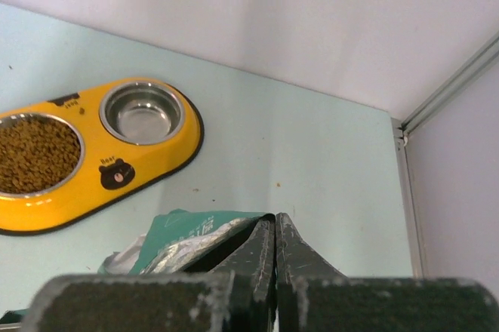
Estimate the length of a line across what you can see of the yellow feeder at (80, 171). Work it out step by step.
Actual span ≈ 19.1 cm
Edges: (59, 98), (92, 213)
Span in the image = √((92 - 59)² + (213 - 98)²) = 120 px
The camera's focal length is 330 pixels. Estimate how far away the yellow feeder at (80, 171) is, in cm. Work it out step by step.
Depth = focal length × actual span / span in the image = 330 × 19.1 / 120 = 52.5 cm
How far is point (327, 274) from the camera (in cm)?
7.7
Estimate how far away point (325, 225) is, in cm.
60.9
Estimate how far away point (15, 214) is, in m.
0.434
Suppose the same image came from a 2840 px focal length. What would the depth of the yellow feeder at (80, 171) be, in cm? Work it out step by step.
Depth = focal length × actual span / span in the image = 2840 × 19.1 / 120 = 452.0 cm
